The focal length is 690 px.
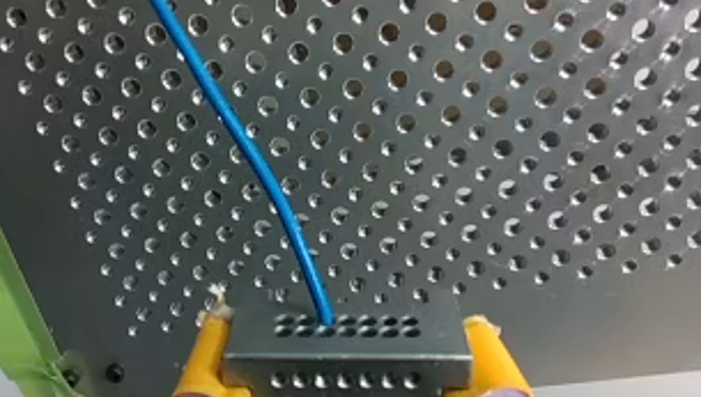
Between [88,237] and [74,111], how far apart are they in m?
0.069

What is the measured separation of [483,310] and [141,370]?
0.646 feet

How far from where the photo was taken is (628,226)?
328mm

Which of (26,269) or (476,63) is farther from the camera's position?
(26,269)

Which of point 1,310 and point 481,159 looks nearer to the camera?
point 481,159

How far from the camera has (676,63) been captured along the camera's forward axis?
291 mm

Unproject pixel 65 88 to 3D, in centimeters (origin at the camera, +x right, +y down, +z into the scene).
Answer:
(-13.2, -5.1, 32.3)

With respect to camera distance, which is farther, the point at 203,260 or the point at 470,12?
the point at 203,260

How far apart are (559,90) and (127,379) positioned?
283 millimetres

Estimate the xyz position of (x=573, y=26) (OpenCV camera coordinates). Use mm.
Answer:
(91, -70, 289)

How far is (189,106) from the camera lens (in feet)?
1.049

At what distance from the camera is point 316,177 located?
12.96 inches

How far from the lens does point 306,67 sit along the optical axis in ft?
1.005

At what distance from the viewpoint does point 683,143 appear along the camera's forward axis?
0.305m

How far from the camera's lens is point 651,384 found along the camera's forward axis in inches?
14.27

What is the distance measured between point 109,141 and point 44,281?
0.313 feet

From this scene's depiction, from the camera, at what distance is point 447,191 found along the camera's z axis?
32.6cm

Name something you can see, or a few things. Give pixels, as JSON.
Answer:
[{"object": "grey connector", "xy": [348, 354]}]
